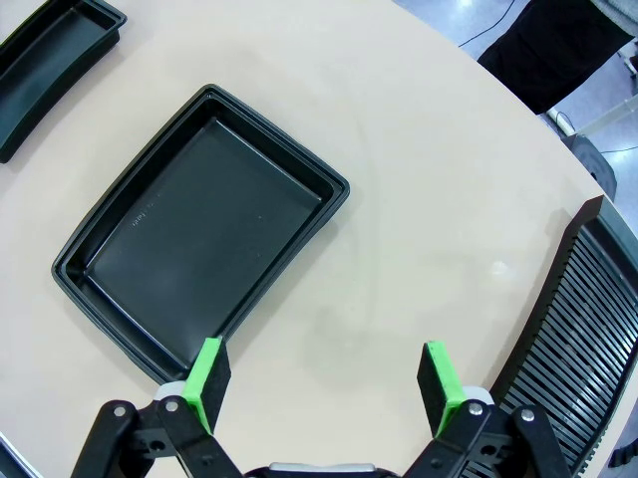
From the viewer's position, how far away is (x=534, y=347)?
0.877 ft

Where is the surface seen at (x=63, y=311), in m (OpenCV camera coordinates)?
(-0.206, 0.050, 0.234)

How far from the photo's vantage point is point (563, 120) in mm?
1472

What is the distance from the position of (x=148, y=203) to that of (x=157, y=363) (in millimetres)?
123

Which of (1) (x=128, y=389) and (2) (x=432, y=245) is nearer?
(1) (x=128, y=389)

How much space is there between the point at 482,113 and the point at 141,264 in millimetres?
348

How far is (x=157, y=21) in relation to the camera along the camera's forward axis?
0.29m

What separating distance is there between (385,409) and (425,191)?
0.18 metres

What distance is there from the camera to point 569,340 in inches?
10.82

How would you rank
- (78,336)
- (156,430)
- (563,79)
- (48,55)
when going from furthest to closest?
(563,79), (48,55), (78,336), (156,430)

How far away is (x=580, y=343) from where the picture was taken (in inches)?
10.90

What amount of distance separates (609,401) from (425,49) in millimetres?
440

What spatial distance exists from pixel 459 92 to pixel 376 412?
31.3 cm

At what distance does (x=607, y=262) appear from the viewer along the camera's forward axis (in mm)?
293

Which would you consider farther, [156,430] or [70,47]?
[70,47]

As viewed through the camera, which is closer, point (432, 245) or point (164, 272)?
point (164, 272)

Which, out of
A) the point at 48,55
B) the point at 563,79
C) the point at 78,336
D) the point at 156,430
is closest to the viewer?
the point at 156,430

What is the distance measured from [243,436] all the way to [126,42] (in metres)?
0.38

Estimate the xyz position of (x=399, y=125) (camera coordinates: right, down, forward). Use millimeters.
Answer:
(73, -111, 304)

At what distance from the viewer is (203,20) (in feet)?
0.96

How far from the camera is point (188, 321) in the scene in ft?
0.81

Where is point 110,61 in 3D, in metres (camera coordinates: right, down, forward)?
(-0.203, -0.184, 0.273)

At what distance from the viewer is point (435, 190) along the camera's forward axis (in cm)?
29.9
